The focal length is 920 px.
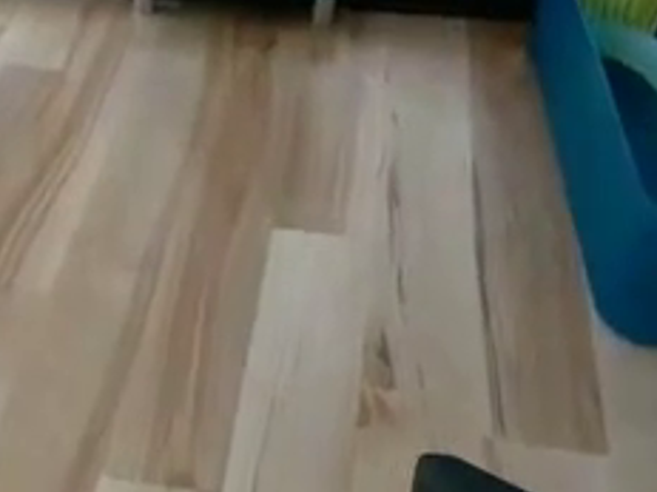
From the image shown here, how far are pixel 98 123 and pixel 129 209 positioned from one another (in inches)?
2.85

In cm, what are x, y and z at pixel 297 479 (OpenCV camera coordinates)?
(-1.2, 8.3, 32.7)

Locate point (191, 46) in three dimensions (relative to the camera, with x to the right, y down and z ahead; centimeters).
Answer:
(-8.0, -11.4, 53.7)

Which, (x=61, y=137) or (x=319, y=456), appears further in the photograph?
(x=61, y=137)

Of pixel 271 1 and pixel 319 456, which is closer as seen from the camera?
pixel 319 456

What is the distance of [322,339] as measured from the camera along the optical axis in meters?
0.378

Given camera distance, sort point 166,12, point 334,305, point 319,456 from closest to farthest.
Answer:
point 319,456 < point 334,305 < point 166,12

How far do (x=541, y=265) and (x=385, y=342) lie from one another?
85 millimetres

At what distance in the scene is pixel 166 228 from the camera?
418mm

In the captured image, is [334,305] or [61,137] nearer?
[334,305]

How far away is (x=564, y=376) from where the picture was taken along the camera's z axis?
377mm

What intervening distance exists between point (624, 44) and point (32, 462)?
361 millimetres

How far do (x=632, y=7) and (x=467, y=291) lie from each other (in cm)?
19.6

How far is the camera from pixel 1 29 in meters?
0.539

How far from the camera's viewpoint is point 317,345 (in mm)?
375

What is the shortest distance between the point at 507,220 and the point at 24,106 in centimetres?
25.1

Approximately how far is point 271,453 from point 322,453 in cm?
1.8

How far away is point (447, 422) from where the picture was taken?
1.162ft

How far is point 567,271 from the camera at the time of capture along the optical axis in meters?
0.423

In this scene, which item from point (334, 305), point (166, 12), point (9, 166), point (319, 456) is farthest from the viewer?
point (166, 12)

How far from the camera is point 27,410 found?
0.332 metres

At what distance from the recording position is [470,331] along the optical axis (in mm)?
390

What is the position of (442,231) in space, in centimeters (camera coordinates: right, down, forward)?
(4.8, -0.5, 43.5)
